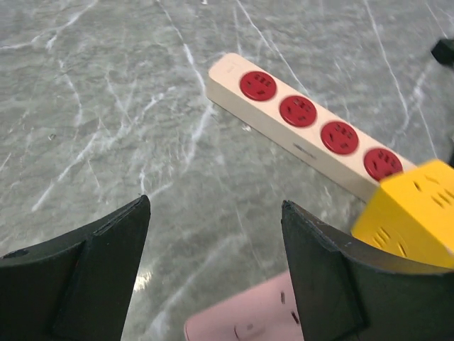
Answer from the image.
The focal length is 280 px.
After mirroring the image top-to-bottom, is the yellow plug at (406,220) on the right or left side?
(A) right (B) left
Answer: A
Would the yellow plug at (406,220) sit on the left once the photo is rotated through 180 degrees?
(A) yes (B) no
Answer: A
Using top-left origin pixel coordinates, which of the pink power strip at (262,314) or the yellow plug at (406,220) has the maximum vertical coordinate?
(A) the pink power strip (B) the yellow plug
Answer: A
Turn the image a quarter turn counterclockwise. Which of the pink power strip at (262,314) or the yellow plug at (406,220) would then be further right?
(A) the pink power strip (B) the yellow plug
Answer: A
